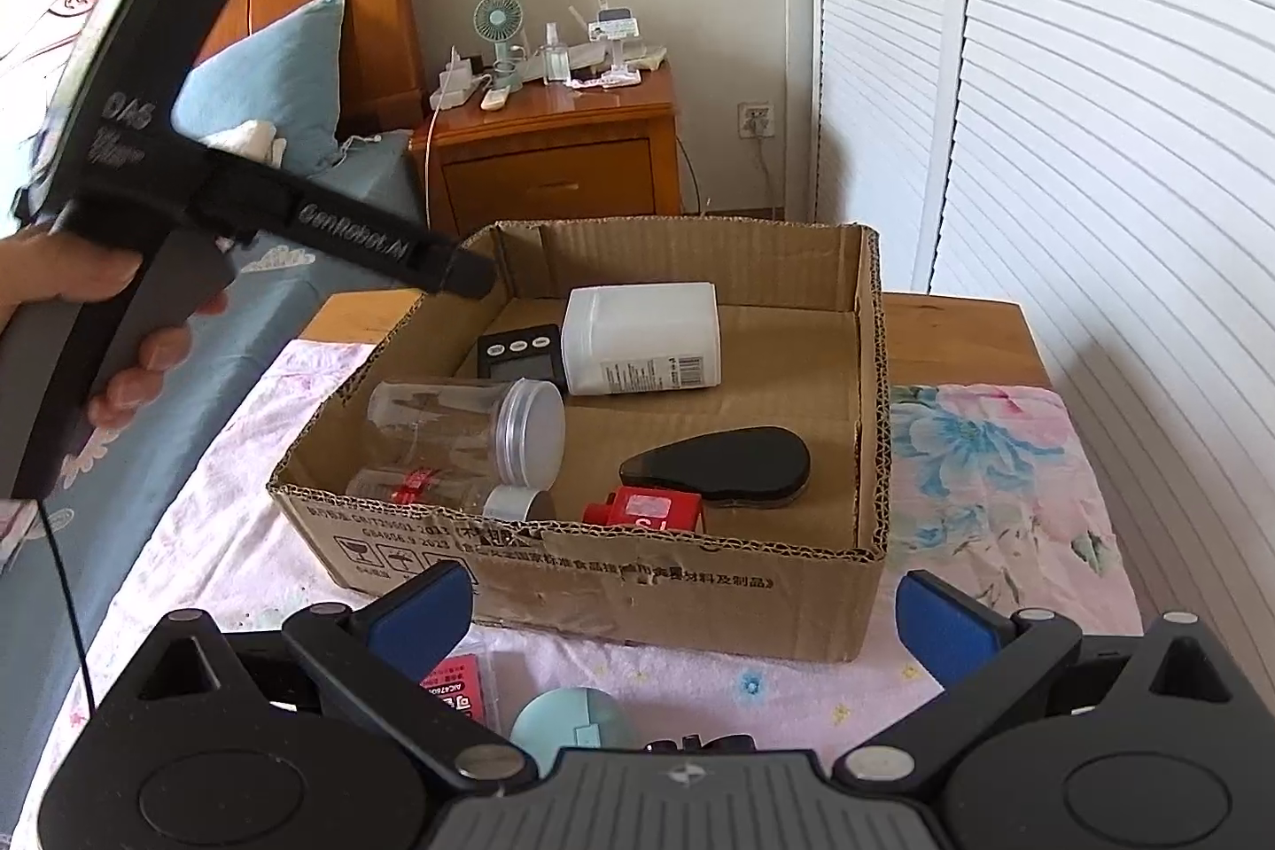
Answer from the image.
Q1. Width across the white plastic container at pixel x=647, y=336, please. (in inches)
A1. 3.2

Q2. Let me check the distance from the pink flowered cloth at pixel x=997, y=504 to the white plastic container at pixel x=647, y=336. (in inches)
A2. 7.8

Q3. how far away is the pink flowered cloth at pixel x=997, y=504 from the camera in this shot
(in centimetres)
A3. 30.2

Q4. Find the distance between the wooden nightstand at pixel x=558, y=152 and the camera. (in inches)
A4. 42.0

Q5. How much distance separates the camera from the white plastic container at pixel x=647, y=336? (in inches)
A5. 13.5

